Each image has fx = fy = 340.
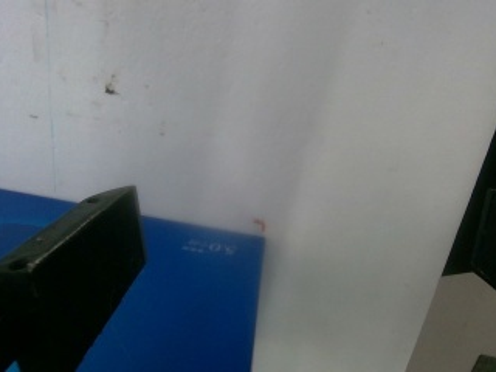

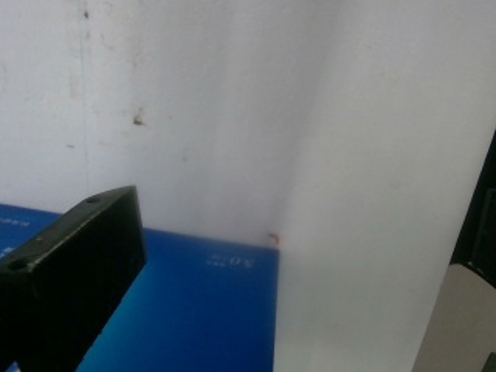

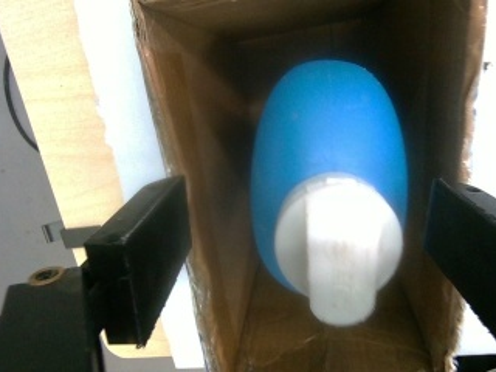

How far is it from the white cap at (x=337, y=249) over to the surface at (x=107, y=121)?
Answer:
Somewhere around 11.0 inches.
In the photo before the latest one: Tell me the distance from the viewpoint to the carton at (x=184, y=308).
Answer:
I'd say 7.9 inches.
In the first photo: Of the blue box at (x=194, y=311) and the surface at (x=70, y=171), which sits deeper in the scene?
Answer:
The surface at (x=70, y=171), by depth.
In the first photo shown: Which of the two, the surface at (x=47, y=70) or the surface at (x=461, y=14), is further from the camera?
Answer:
The farther one is the surface at (x=47, y=70).
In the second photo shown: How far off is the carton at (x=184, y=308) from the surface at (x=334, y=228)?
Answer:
Around 5.0 inches.
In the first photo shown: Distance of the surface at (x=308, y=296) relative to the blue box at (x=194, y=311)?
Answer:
I get 4.8 inches.
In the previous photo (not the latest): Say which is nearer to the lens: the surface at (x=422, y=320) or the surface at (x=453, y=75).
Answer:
The nearer one is the surface at (x=453, y=75).
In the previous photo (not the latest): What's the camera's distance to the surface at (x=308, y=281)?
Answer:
The camera is 11.0 inches from the surface at (x=308, y=281).
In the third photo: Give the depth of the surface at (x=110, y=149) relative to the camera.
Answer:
Somewhere near 12.5 inches.
